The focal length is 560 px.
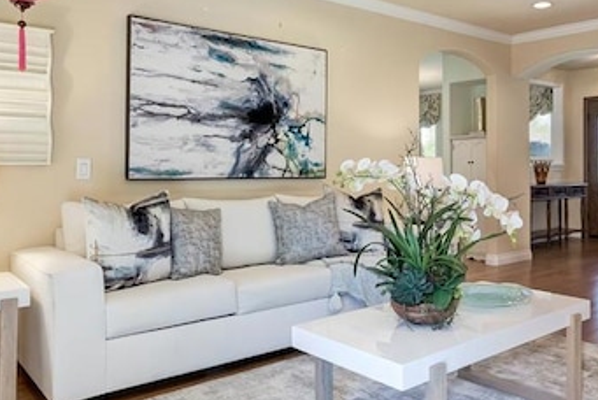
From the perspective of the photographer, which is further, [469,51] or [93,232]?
[469,51]

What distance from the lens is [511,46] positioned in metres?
6.12

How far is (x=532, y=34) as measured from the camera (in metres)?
5.84

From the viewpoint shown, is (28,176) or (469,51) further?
(469,51)

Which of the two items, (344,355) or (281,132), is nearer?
(344,355)

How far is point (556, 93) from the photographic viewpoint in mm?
8117

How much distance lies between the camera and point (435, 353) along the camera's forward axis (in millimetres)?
1888

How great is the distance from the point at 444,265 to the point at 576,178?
7132 millimetres

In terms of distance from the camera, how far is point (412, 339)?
6.69ft

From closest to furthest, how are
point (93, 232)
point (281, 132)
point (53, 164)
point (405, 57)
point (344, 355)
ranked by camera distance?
point (344, 355) < point (93, 232) < point (53, 164) < point (281, 132) < point (405, 57)

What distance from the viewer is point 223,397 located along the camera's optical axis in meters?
2.80

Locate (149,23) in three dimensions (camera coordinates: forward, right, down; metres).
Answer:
(3.78, -0.94, -1.14)

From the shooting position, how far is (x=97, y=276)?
275 centimetres

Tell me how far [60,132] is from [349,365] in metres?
2.43

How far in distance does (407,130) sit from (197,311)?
9.68 ft

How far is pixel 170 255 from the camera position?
10.5 ft

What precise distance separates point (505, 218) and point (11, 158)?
2.71 metres

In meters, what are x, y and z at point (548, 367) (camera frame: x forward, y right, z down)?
(2.92, 1.36, 0.91)

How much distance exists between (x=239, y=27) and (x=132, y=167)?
1282 millimetres

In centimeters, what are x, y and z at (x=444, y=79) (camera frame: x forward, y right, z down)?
(802, 216, -178)

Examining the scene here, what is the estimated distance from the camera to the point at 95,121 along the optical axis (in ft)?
12.1

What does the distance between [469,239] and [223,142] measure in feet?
7.50

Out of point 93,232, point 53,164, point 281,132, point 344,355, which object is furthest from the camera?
point 281,132
